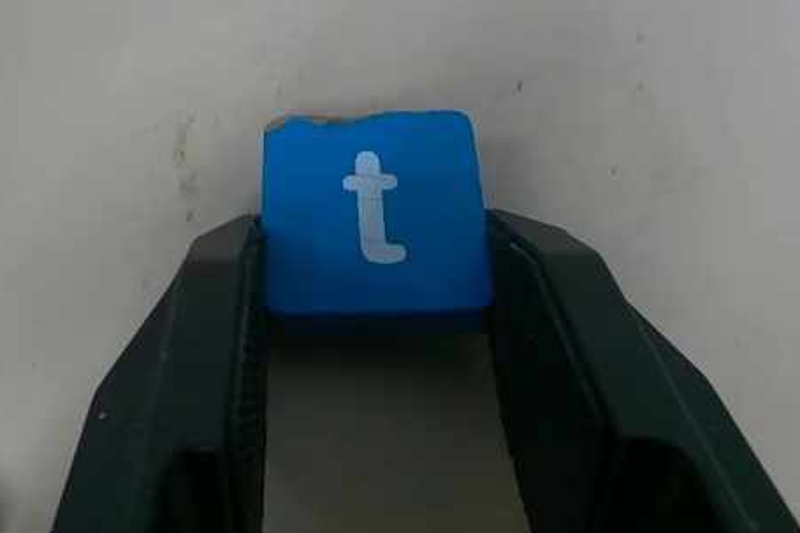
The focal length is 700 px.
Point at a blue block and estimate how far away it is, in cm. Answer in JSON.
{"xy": [373, 210], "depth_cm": 9.2}
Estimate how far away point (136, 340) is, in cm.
6.9
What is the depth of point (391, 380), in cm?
9.5
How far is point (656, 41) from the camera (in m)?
0.117
